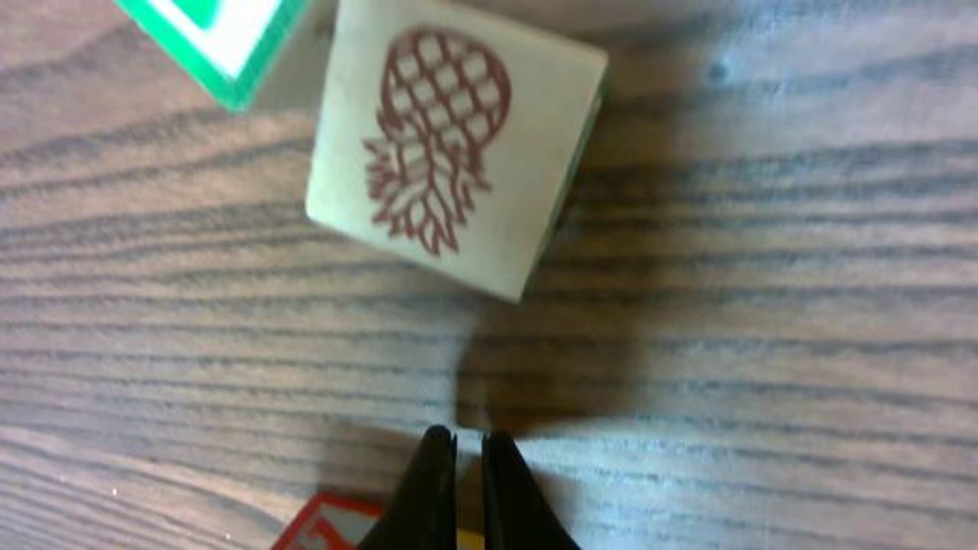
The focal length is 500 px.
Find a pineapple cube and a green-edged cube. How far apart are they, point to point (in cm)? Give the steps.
Pineapple cube: at (451, 145), depth ≈ 5.6 cm
Green-edged cube: at (216, 38), depth ≈ 5.9 cm
Offset in the image plane ≈ 3.1 cm
Depth offset = 5.9 − 5.6 = 0.3 cm
Straight-line distance = √(offset in the image plane² + depth offset²) = √(3.1² + 0.3²) = 3.1 cm
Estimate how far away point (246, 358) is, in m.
0.11
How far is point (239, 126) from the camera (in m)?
0.10
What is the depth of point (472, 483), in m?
0.11
